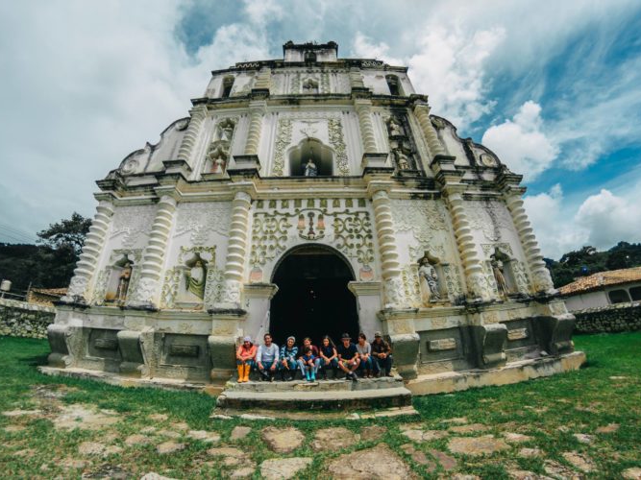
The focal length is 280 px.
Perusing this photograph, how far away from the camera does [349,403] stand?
590 centimetres

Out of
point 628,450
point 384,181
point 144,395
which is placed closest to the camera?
point 628,450

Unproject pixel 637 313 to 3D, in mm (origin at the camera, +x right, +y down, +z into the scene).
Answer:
(16752, 3873, 14596)

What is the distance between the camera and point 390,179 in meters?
10.2

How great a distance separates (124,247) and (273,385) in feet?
23.9

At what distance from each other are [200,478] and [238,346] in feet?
14.9

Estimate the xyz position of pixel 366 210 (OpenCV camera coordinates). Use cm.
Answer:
(165, -105, 984)

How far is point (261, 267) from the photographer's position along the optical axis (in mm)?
9046

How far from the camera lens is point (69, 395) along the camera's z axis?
6.10 metres

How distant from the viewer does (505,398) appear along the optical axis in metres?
6.46

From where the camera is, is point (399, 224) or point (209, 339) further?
point (399, 224)

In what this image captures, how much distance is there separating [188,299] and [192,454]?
551 cm

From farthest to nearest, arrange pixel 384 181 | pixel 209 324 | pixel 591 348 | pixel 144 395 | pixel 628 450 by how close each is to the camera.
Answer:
pixel 591 348
pixel 384 181
pixel 209 324
pixel 144 395
pixel 628 450

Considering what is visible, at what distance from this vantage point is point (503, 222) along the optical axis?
1065 centimetres

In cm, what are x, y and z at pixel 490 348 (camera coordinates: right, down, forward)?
(515, 326, 835)

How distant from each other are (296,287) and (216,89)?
35.1 feet

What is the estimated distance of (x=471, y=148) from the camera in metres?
12.3

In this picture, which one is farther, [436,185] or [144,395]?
[436,185]

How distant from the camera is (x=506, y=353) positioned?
29.0 feet

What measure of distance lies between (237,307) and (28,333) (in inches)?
530

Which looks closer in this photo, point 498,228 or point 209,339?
point 209,339

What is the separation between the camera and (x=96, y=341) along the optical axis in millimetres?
8448

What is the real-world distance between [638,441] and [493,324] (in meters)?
4.61
